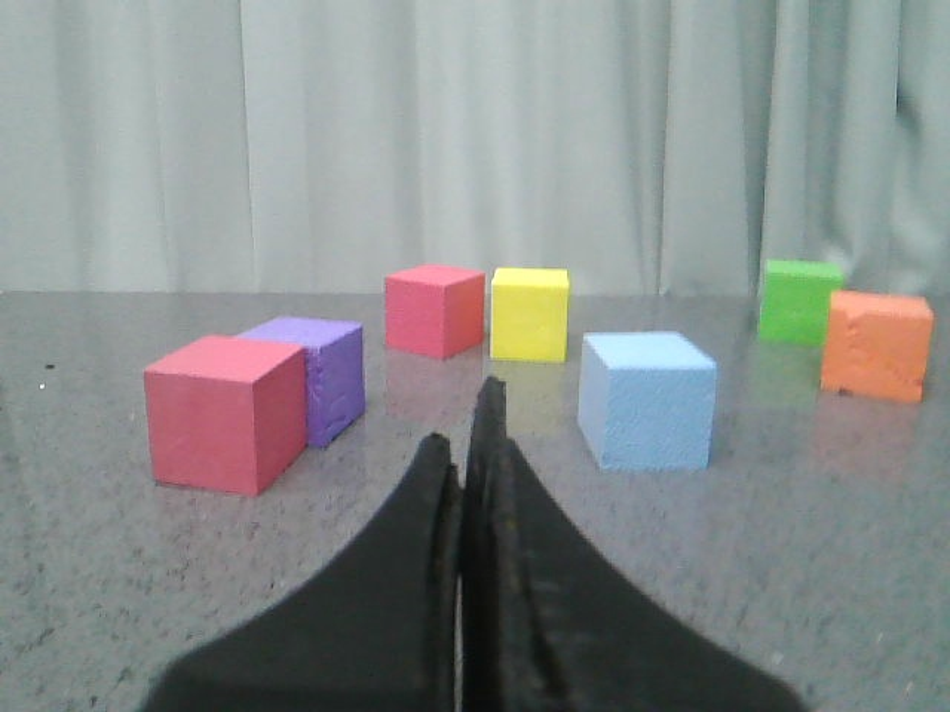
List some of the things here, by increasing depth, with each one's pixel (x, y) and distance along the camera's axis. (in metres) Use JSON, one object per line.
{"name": "pink cube", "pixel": [224, 413], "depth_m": 0.359}
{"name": "light blue cube", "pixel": [647, 399], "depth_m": 0.390}
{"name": "purple cube", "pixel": [334, 356], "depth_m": 0.425}
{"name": "orange cube", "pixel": [878, 346], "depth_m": 0.504}
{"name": "yellow cube", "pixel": [529, 306], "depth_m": 0.567}
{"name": "pink cube", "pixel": [431, 310], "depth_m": 0.575}
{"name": "green cube", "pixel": [794, 309], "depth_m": 0.628}
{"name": "white curtain", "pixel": [308, 146], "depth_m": 0.761}

